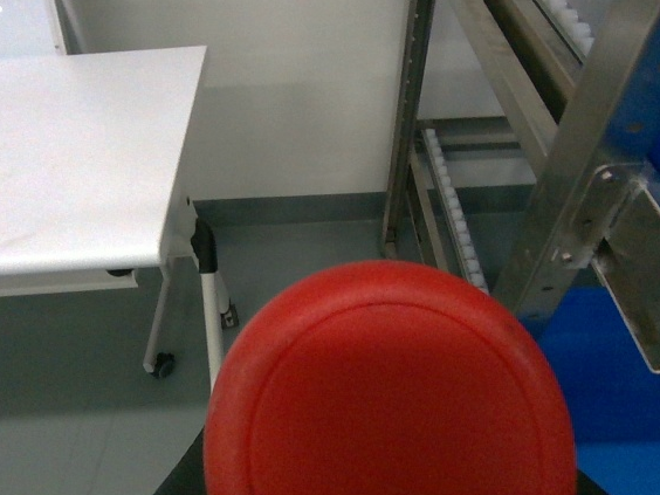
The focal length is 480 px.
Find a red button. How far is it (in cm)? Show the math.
Location: (386, 391)
Opposite edges: (217, 382), (557, 382)
Apparent size = 557 - 217 = 340 px
Actual size ≈ 5.2 cm
Distance from the camera = focal length · actual size / apparent size = 480 · 5.2 / 340 = 7.3 cm
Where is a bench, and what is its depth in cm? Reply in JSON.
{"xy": [48, 165], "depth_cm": 56.3}
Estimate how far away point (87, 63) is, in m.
0.755
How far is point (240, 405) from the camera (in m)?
0.072
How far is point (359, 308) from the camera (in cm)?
7.3
